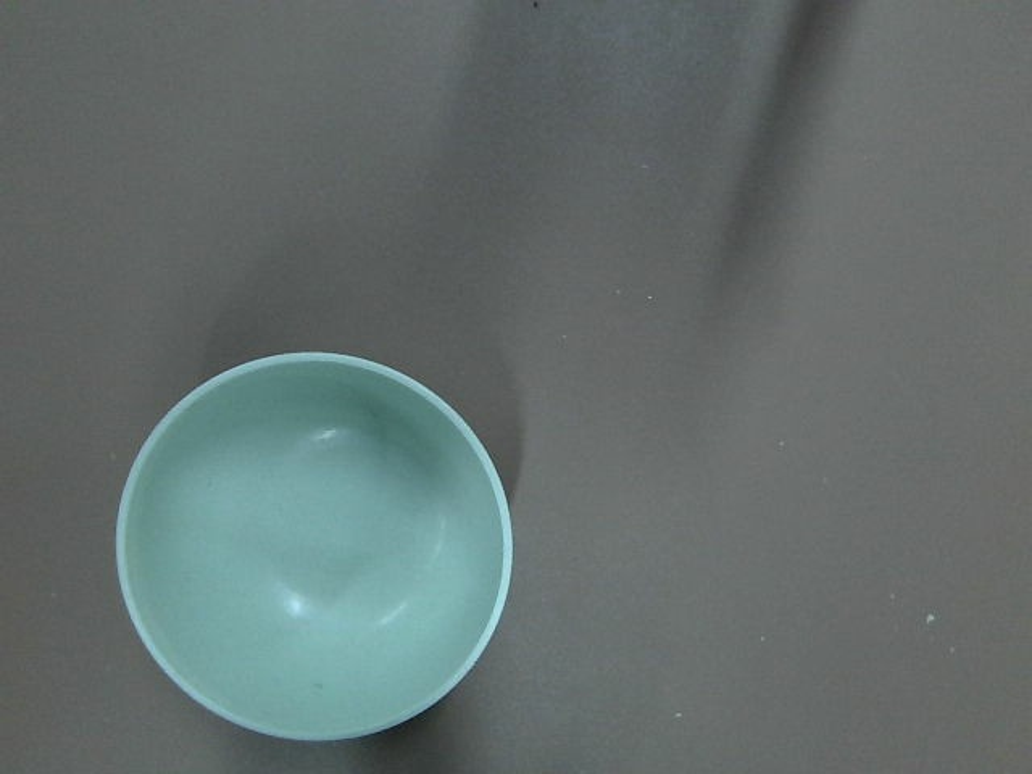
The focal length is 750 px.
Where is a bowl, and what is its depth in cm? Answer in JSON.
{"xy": [313, 539], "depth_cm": 30.1}
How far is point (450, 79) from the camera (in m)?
0.298
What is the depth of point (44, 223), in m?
0.298
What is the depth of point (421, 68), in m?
0.297
